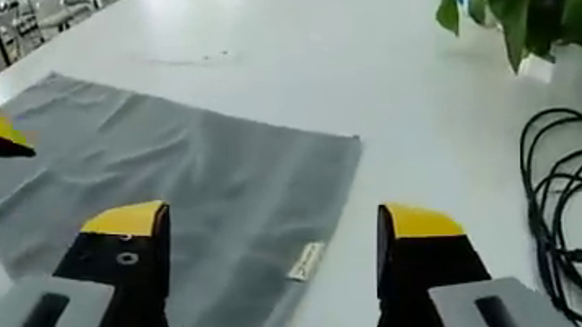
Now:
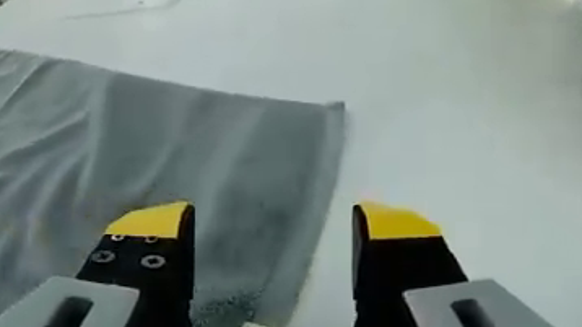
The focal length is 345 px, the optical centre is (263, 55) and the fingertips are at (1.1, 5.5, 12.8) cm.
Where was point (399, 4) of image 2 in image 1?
[399, 74]
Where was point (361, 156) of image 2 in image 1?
[367, 173]
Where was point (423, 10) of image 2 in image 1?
[415, 80]
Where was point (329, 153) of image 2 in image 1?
[347, 171]
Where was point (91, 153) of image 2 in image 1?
[198, 163]
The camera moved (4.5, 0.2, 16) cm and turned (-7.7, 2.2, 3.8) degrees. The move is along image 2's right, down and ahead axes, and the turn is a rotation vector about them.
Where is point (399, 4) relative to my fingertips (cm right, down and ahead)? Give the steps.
In image 1: (399, 74)
Lens distortion: too large to triangulate
Depth by eye ≈ 31.0 cm
Right of the camera ≈ 13.0 cm
Down from the camera ≈ -4.9 cm
Offset = (right, down, depth) - fingertips = (13.0, -4.9, 31.0) - (1.1, 5.5, 12.8) = (11.9, -10.4, 18.2) cm
Between the fingers? no
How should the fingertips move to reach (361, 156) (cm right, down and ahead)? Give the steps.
In image 1: (367, 173)
Lens distortion: too large to triangulate
Depth by eye ≈ 18.5 cm
Right of the camera ≈ 5.6 cm
Down from the camera ≈ 5.8 cm
Offset = (right, down, depth) - fingertips = (5.6, 5.8, 18.5) - (1.1, 5.5, 12.8) = (4.5, 0.3, 5.7) cm
Between the fingers? no
